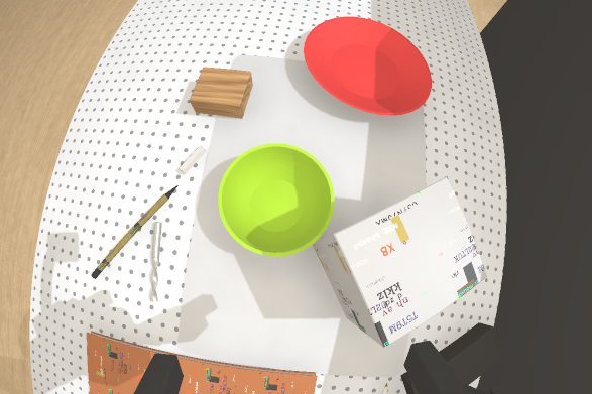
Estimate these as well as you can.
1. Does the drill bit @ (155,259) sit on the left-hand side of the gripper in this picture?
yes
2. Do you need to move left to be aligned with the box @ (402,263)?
no
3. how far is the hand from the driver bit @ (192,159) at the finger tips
Right now, the driver bit @ (192,159) is 21.9 cm from the gripper tips.
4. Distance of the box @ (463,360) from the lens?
Seen from the camera, the box @ (463,360) lies at a depth of 21.6 cm.
